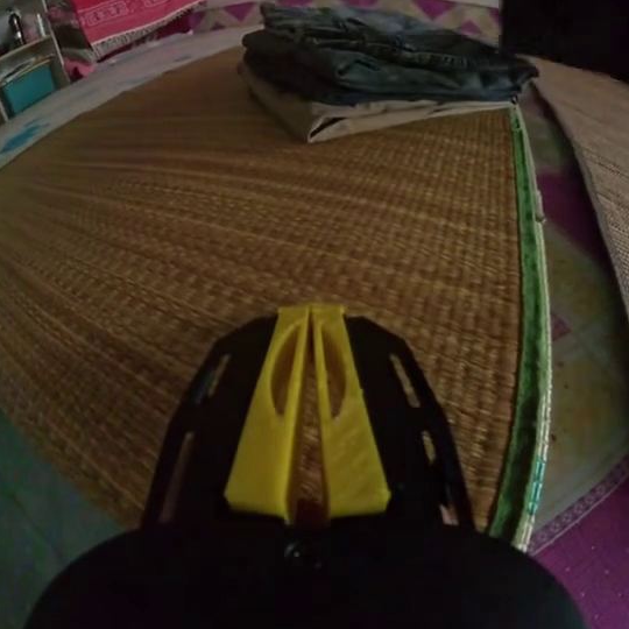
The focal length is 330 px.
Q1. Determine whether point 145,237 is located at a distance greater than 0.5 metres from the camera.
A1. No.

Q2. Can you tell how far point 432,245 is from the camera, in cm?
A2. Depth: 24.3 centimetres.

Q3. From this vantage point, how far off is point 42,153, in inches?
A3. About 20.2 inches from the camera.

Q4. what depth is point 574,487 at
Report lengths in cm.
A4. I'd say 14.6 centimetres.

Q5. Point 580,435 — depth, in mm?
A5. Roughly 165 millimetres.

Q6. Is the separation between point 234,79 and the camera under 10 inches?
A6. No.

